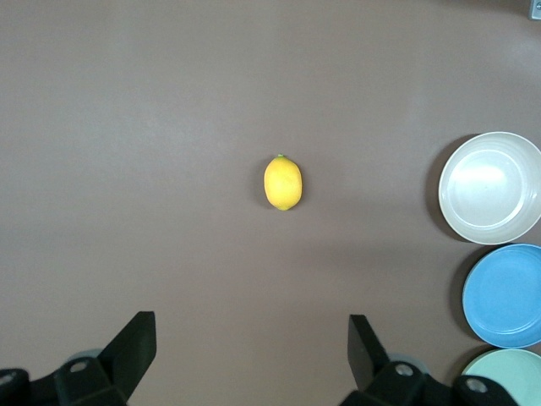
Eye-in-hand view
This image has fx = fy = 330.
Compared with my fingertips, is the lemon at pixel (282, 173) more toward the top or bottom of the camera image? Top.
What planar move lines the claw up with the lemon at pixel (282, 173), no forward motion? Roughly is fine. 25 mm right / 83 mm up.
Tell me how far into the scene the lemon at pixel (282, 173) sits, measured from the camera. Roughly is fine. 524 mm.
